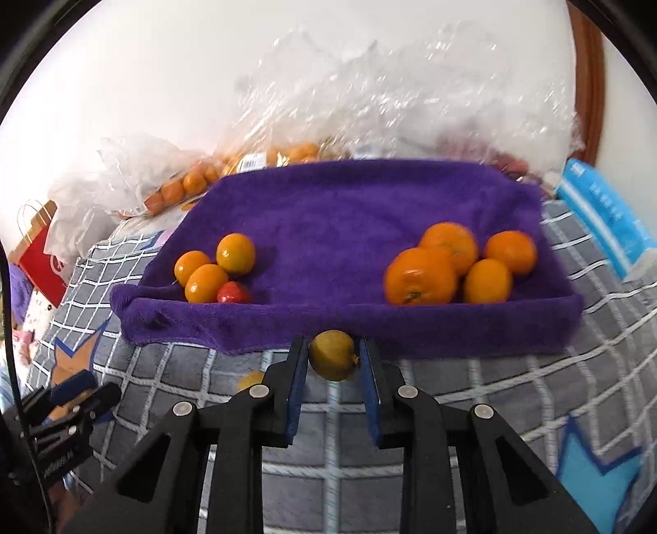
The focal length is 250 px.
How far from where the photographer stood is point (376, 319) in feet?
0.408

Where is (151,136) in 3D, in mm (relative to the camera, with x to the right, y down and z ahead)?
(-274, -214, 261)

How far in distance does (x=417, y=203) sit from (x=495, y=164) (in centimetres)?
14.7

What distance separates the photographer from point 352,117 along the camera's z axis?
282 mm

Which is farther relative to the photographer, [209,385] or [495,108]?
[495,108]

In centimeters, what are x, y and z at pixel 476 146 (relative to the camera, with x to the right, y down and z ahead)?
(19.1, -17.8, 26.6)

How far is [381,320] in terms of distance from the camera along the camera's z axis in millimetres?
124

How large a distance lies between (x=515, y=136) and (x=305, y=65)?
0.329 meters

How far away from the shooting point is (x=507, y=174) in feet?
0.818

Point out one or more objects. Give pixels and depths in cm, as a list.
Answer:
- purple towel [349,214]: 24.1 cm
- red fruit [233,294]: 15.9 cm
- small yellow-green fruit [333,355]: 11.4 cm
- checked cloth [472,390]: 11.9 cm

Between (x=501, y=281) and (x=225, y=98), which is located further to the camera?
(x=225, y=98)

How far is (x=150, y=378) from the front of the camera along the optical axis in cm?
14.1

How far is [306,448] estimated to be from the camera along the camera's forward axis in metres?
0.110

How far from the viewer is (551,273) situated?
134 millimetres

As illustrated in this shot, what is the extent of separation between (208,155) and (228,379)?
1.346 feet

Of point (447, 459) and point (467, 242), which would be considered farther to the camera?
point (467, 242)

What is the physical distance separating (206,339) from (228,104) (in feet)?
1.307

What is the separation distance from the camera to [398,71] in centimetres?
24.2
